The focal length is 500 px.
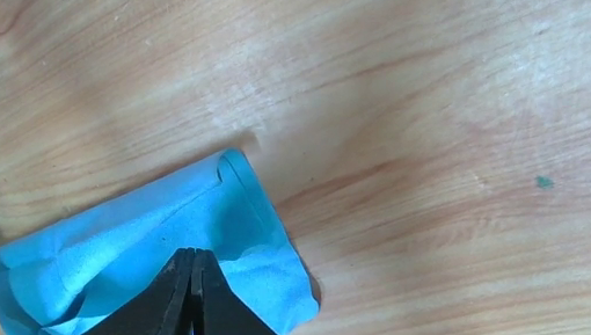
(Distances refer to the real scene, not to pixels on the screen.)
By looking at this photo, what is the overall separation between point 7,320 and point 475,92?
194 mm

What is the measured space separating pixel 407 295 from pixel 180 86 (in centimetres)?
8.9

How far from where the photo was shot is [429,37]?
0.123 meters

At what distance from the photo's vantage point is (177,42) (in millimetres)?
136

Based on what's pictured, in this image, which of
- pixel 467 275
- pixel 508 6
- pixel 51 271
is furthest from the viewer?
pixel 51 271

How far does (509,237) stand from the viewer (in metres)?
0.137

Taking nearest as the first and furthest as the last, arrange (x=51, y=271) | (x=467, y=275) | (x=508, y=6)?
(x=508, y=6) < (x=467, y=275) < (x=51, y=271)

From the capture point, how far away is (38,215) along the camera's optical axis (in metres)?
0.173

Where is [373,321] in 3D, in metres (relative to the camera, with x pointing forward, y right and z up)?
(0.156, 0.023, -0.048)

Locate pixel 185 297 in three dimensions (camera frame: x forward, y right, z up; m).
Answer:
(0.101, -0.023, -0.027)

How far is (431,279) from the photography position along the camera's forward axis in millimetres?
147

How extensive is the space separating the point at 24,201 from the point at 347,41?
0.129 m

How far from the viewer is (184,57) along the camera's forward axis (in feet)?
0.450

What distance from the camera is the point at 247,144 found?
0.143m

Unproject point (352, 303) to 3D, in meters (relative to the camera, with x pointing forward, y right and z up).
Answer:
(0.156, 0.017, -0.042)

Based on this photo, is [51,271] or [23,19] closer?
[23,19]

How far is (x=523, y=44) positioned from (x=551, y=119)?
0.019m

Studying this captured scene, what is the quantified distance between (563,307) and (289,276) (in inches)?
2.89

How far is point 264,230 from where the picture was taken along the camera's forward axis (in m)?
0.151

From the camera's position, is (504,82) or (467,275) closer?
(504,82)

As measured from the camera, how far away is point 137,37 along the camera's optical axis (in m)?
0.138

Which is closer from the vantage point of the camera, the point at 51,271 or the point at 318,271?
the point at 318,271

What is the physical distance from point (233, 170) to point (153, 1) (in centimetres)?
5.2
